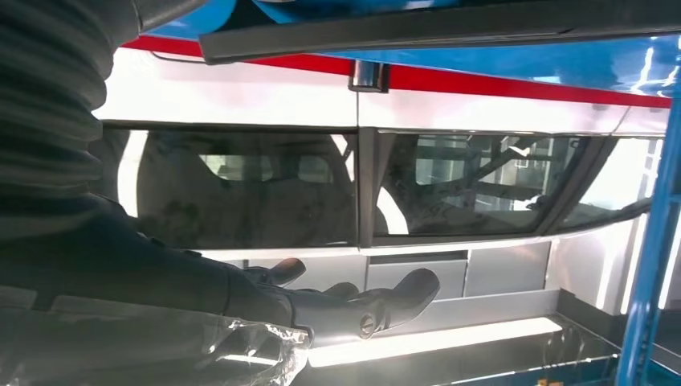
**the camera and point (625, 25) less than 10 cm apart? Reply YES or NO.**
NO

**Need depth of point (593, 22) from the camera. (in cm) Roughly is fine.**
16 cm

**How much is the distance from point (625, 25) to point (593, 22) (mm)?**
14 mm

